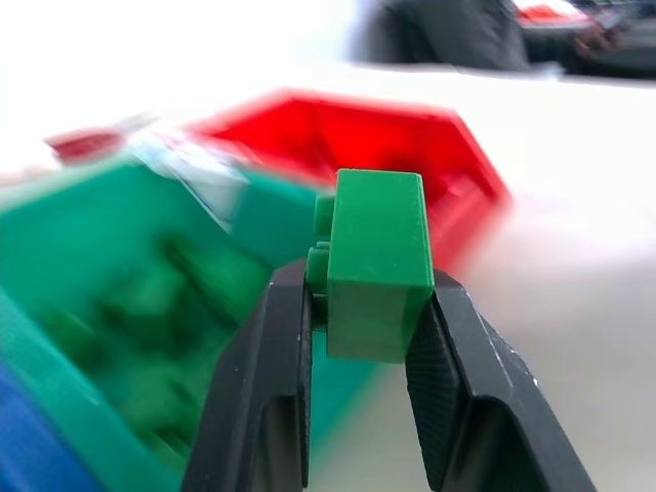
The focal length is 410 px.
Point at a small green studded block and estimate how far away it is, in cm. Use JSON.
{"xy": [376, 262], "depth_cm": 7.6}
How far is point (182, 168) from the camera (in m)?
0.248
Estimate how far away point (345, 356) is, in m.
0.089
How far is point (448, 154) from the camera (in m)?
0.265
